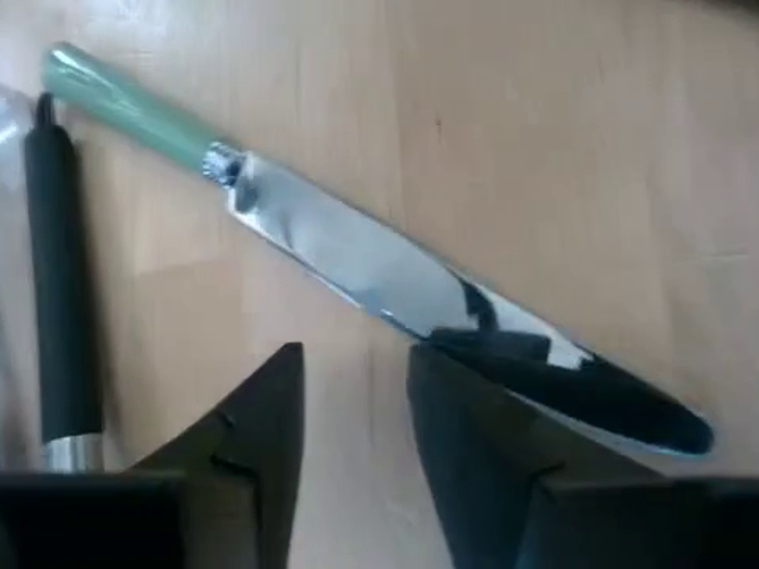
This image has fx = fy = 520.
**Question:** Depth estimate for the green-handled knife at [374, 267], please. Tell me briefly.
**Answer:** Around 119mm.

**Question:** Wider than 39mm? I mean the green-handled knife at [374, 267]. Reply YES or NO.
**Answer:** NO

